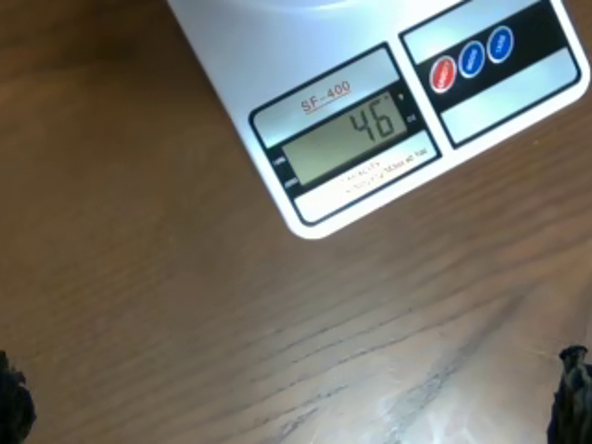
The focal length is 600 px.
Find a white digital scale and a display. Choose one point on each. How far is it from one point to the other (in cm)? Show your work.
White digital scale: at (374, 21), depth: about 25.4 cm
Display: at (370, 123), depth: about 25.7 cm
Offset across the image: about 4.3 cm
Depth offset = 25.7 - 25.4 = 0.3 cm
Distance = sqrt(offset across the image^2 + depth offset^2) = sqrt(4.3^2 + 0.3^2) = 4.3 cm
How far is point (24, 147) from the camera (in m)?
0.268
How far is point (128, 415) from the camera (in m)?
0.266
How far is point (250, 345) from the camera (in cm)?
27.0
